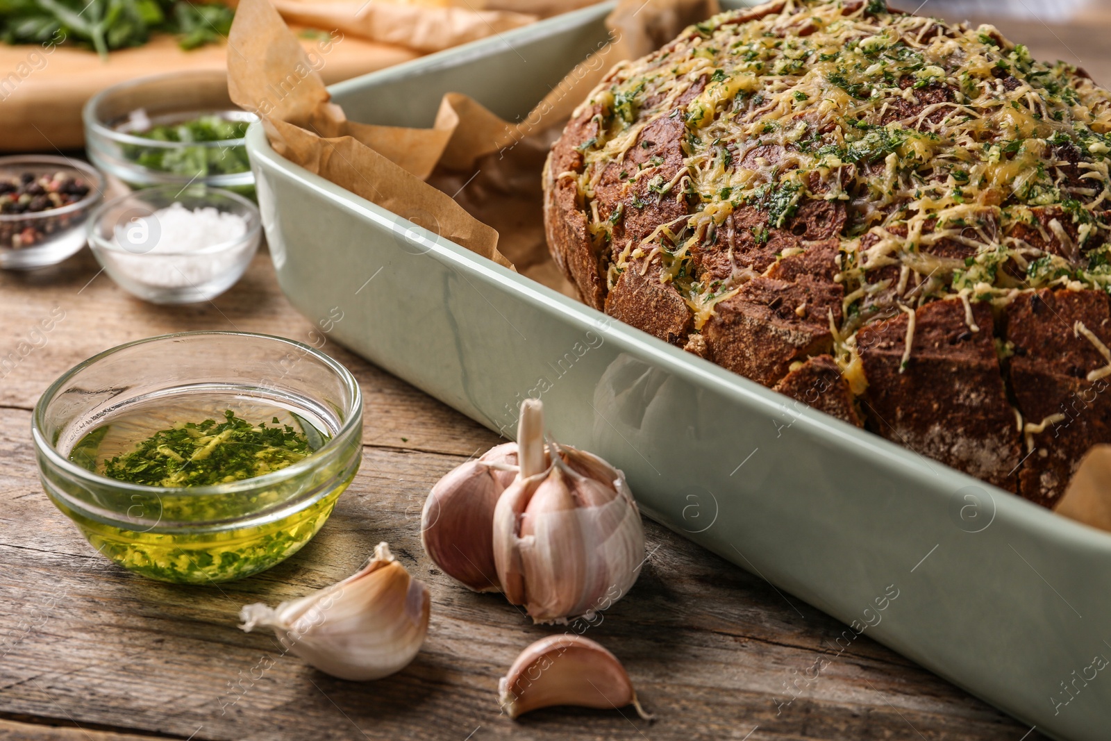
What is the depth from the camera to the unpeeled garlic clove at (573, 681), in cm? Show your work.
Edge pixels: (498, 684), (631, 684)
Physical size parallel to the image plane ≈ 3.0 cm
Size in the image = 631 - 498 = 133 px
Focal length ≈ 2550 px
Distance = focal length * physical size / size in the image = 2550 * 3.0 / 133 = 57.5 cm
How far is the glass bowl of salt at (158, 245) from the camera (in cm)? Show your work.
Edge pixels: (87, 237), (261, 237)
Physical size parallel to the image plane ≈ 5.1 cm
Size in the image = 261 - 87 = 174 px
Distance = focal length * physical size / size in the image = 2550 * 5.1 / 174 = 74.7 cm
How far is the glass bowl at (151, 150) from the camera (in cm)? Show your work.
Edge pixels: (82, 117), (256, 117)
Physical size parallel to the image plane ≈ 5.6 cm
Size in the image = 256 - 82 = 174 px
Distance = focal length * physical size / size in the image = 2550 * 5.6 / 174 = 82.1 cm
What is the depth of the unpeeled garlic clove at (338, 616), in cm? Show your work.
Edge pixels: (241, 628), (394, 557)
Physical size parallel to the image plane ≈ 3.8 cm
Size in the image = sqrt((394 - 241)^2 + (628 - 557)^2) = 169 px
Distance = focal length * physical size / size in the image = 2550 * 3.8 / 169 = 57.3 cm
